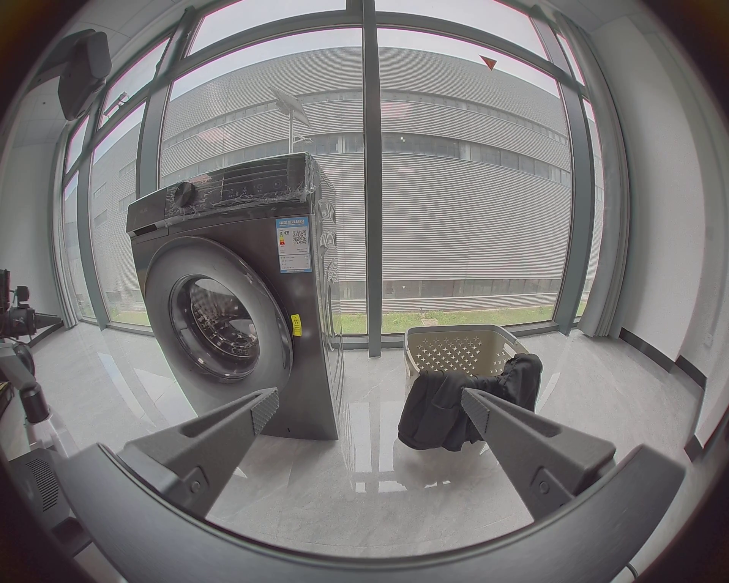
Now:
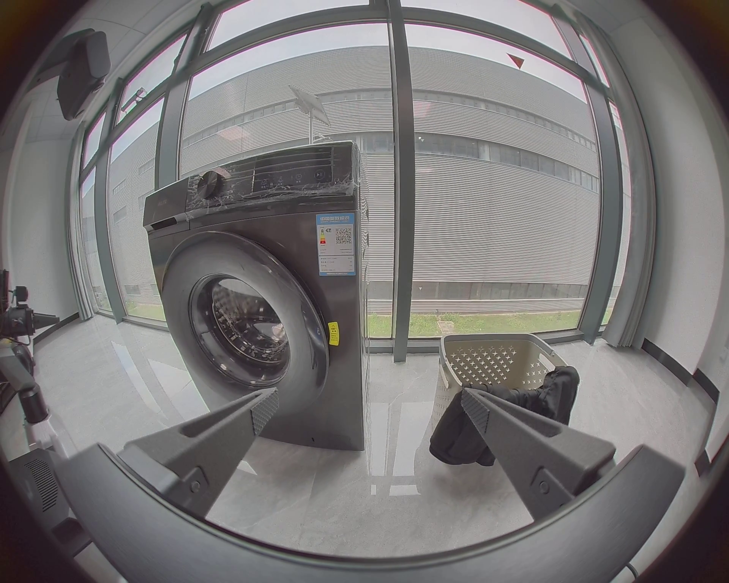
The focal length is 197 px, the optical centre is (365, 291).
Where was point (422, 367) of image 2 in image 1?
[397, 361]
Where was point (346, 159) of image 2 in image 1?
[299, 169]
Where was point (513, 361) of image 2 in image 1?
[480, 351]
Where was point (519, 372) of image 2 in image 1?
[486, 361]
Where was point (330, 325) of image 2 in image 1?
[293, 317]
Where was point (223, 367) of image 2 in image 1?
[200, 361]
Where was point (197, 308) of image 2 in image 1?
[176, 306]
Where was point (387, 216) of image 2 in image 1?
[358, 217]
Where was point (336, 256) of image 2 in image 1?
[294, 255]
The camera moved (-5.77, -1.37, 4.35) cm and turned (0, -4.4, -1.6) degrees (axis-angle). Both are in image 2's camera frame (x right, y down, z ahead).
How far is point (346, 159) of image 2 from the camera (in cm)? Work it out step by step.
Match in image 1: (299, 169)
Lens distortion: too large to triangulate
Depth by eye: about 28.4 cm
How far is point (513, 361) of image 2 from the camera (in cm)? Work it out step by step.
Match in image 1: (480, 351)
Lens distortion: too large to triangulate
Depth by eye: about 59.2 cm
